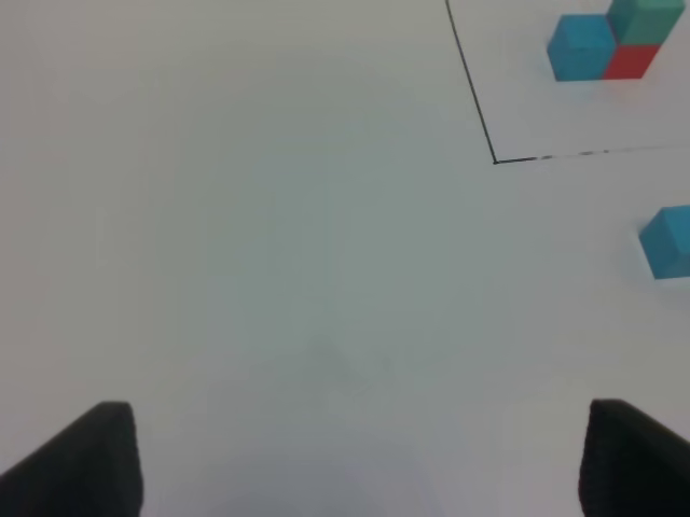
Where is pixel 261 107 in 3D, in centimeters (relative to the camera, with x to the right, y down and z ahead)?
(-7.6, -13.3, 55.8)

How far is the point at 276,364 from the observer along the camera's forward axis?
440 mm

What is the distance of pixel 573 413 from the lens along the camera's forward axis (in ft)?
1.41

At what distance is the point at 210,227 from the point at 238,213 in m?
0.02

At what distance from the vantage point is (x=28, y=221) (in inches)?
19.43

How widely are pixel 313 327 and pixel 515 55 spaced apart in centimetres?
32.5

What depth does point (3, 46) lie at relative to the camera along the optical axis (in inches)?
23.04

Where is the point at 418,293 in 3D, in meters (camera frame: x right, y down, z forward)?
(0.049, 0.022, 0.472)

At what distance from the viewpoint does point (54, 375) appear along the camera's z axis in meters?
0.43

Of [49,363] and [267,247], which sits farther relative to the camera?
[267,247]

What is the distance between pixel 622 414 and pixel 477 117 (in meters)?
0.47

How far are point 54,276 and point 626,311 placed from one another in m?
0.41

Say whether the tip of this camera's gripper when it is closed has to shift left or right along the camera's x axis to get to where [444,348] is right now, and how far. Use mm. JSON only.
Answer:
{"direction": "right", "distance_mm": 61}

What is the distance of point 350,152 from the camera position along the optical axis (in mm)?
537

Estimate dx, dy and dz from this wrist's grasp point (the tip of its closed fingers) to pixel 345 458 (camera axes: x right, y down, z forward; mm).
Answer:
(-7, 92, 286)

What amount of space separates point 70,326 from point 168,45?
278 millimetres

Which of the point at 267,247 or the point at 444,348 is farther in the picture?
the point at 267,247

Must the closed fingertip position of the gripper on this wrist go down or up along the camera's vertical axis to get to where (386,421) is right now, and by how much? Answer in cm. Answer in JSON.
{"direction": "down", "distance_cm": 7.2}

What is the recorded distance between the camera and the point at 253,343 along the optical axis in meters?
0.45

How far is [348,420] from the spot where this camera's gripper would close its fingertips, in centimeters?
30.7

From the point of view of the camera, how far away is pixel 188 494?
39.5 centimetres

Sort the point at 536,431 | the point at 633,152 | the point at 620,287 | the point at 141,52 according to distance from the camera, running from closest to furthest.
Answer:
the point at 536,431 → the point at 620,287 → the point at 633,152 → the point at 141,52

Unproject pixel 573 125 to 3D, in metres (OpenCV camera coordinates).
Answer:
(0.188, -0.116, 0.557)

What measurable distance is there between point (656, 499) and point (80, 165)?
508 mm

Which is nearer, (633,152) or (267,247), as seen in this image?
(267,247)

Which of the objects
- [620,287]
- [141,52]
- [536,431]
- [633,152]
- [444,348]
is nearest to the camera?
[536,431]

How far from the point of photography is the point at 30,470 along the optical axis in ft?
0.30
